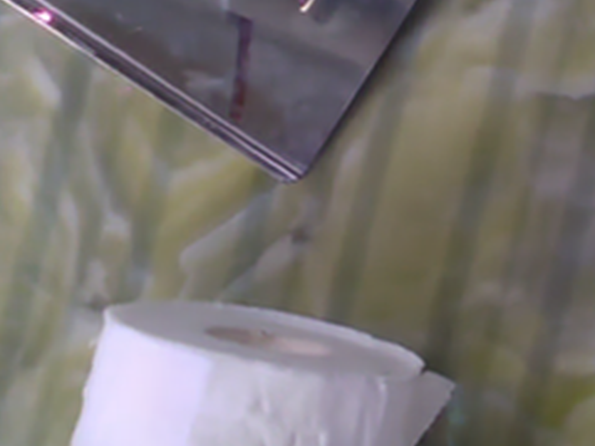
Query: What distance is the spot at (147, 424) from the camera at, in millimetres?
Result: 345 mm.
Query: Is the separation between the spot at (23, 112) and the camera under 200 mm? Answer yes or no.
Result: No
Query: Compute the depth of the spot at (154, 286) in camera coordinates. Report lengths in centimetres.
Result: Roughly 44.8 cm from the viewpoint.
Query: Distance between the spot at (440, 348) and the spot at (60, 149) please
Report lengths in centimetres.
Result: About 16.5 cm, straight-line.
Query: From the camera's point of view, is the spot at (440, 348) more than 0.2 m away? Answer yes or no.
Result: Yes
